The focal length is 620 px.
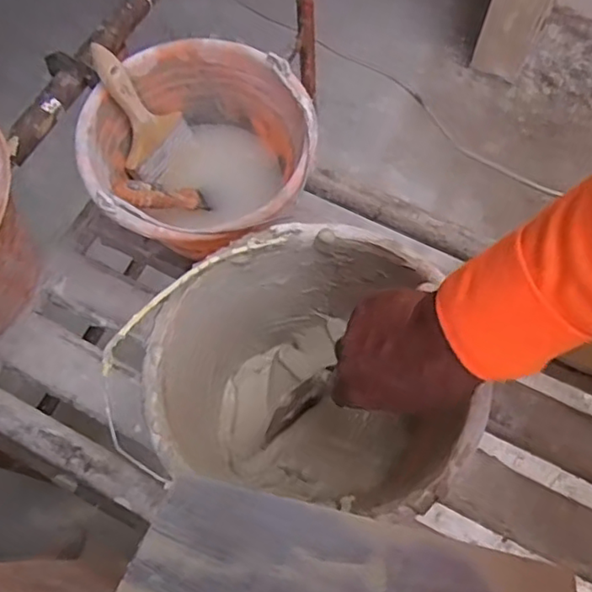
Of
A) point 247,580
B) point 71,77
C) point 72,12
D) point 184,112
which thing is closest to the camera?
point 247,580

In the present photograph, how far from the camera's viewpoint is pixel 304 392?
22.03 inches

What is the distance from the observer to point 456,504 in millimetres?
653

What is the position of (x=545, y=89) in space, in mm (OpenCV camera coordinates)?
(776, -642, 1921)

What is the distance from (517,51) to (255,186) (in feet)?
4.814

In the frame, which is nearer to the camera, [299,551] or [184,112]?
[299,551]

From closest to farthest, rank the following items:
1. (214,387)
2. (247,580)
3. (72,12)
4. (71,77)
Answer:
(247,580)
(214,387)
(71,77)
(72,12)

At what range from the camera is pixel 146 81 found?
726 millimetres

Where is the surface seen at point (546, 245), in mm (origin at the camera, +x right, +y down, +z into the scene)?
(135, -27, 333)

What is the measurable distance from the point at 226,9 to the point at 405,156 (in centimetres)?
84.0

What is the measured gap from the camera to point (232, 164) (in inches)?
29.97

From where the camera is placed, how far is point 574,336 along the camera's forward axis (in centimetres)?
34.7

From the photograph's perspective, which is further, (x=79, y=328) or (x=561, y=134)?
(x=561, y=134)

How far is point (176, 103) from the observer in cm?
75.3

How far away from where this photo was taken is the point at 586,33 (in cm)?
196.5

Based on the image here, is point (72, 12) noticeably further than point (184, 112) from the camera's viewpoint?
Yes

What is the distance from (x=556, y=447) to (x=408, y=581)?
39.1 centimetres

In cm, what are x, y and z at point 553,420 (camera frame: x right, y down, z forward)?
(28.3, 13.7, 67.8)

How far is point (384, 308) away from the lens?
43.8 centimetres

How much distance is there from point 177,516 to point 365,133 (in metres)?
1.580

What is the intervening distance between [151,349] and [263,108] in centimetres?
35.0

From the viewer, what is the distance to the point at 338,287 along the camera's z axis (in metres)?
0.626

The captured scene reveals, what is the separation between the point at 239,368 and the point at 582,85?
1.731 metres
